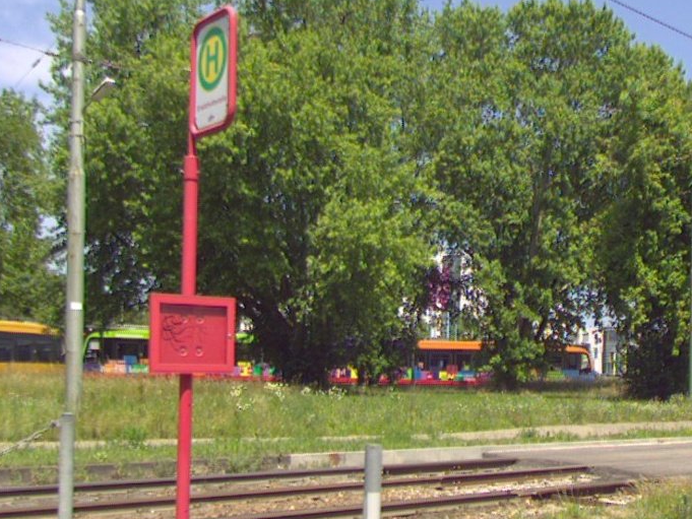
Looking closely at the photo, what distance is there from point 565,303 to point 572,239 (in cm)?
372

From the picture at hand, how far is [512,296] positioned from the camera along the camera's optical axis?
149 ft

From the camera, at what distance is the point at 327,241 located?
37606mm

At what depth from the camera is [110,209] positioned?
134 feet

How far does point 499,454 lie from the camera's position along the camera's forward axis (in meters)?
16.5

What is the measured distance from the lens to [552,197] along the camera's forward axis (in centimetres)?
4164

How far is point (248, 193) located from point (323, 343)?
9222mm

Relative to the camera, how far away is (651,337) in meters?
39.1

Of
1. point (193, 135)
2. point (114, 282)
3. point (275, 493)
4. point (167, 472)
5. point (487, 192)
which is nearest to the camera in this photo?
point (193, 135)

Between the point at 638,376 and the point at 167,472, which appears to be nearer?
the point at 167,472

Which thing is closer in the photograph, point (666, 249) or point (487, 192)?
point (666, 249)

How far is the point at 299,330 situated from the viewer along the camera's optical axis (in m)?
41.6

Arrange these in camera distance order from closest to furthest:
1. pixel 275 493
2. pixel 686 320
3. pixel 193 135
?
1. pixel 193 135
2. pixel 275 493
3. pixel 686 320

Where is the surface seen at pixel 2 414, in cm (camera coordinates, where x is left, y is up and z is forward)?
(575, -254, 1714)

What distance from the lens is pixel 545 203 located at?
41988 millimetres

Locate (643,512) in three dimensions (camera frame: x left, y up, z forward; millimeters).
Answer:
(-2634, -2138, 8599)

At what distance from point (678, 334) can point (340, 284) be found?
13385 mm

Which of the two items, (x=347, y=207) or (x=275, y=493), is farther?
(x=347, y=207)

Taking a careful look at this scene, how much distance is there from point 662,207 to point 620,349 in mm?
6039

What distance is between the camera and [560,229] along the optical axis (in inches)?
1963

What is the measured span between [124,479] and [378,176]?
83.3 feet

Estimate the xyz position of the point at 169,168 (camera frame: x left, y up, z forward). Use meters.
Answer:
(7.07, 3.49, 41.92)

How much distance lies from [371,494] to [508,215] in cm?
3178
